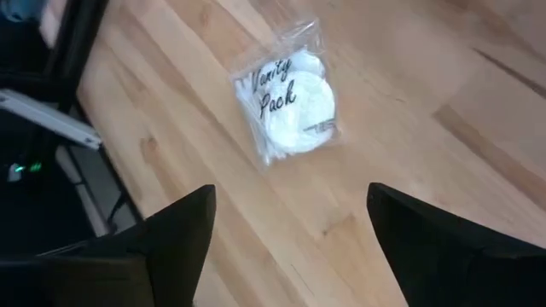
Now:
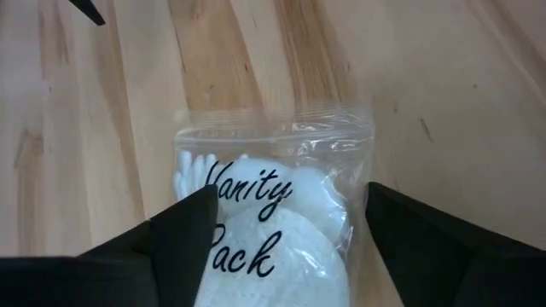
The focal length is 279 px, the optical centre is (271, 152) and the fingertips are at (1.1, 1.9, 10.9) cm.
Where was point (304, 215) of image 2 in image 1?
[299, 69]
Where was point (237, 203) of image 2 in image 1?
[270, 81]
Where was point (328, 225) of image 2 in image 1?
[312, 67]
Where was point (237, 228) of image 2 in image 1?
[274, 90]
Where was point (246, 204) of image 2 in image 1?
[272, 79]
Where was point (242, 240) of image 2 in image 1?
[278, 94]
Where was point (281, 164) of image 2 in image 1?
[280, 58]
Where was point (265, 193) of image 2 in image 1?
[280, 69]
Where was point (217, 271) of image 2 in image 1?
[273, 112]
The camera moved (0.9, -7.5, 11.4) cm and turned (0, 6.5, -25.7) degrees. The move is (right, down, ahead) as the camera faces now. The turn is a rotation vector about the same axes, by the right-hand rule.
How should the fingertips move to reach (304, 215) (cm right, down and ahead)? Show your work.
In image 1: (299, 69)
Lens distortion: small
Without the rotation = (299, 69) rotated by (0, -6.5, 25.7) degrees = (301, 83)
Disparity in y = 83 − 215 = -132 px
Pixels from centre = 83 − 152 = -69 px
Depth = (focal length × move down − pixels from centre × move ahead) ÷ disparity = (279 × (-7.5) − (-69) × 11.4) ÷ (-132) = (-2092.5 − (-786.6)) ÷ (-132) = -1305.9 ÷ (-132) = 9.9 cm
Right of the camera = (x − centre x) × depth ÷ focal length = (304 − 271) × 9.9 ÷ 279 = 1.2 cm
Down from the camera = (y − centre y) × depth ÷ focal length = (215 − 152) × 9.9 ÷ 279 = 2.2 cm
From the fingertips = (right, down, depth) − fingertips = (1.2, 2.2, 9.9) − (1.1, 1.9, 10.9) = (0.1, 0.3, -1.0) cm
Between the fingers? yes
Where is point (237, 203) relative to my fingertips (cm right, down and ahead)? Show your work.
In image 1: (270, 81)
Lens distortion: small
Without the rotation = (270, 81) rotated by (0, -6.5, 25.7) degrees = (270, 81)
Disparity in y = 81 − 203 = -122 px
Pixels from centre = 81 − 152 = -71 px
Depth = (focal length × move down − pixels from centre × move ahead) ÷ disparity = (279 × (-7.5) − (-71) × 11.4) ÷ (-122) = (-2092.5 − (-809.4)) ÷ (-122) = -1283.1 ÷ (-122) = 10.5 cm
Right of the camera = (x − centre x) × depth ÷ focal length = (237 − 271) × 10.5 ÷ 279 = -1.3 cm
Down from the camera = (y − centre y) × depth ÷ focal length = (203 − 152) × 10.5 ÷ 279 = 1.9 cm
From the fingertips = (right, down, depth) − fingertips = (-1.3, 1.9, 10.5) − (1.1, 1.9, 10.9) = (-2.4, 0.0, -0.4) cm
Between the fingers? maybe
